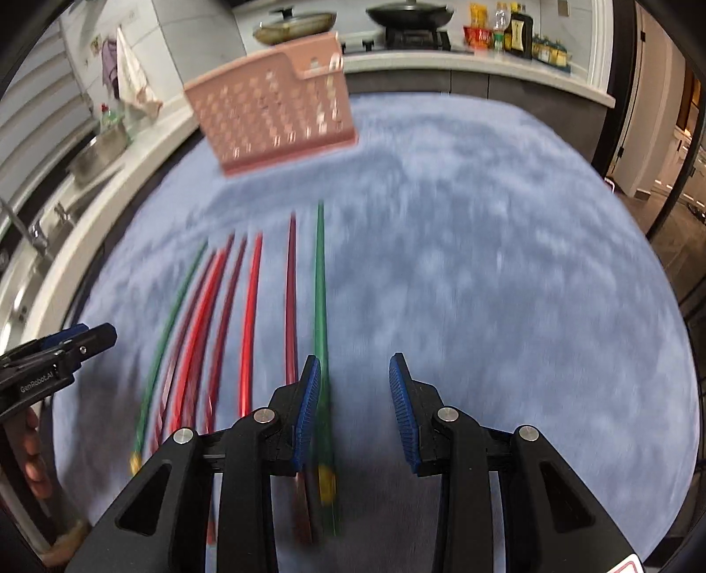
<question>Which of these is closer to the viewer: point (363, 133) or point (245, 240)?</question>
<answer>Point (245, 240).</answer>
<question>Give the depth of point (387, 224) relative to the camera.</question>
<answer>20.4 centimetres.</answer>
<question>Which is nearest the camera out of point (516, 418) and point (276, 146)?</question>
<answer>Point (516, 418).</answer>
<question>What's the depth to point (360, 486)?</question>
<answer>11.4 centimetres.</answer>
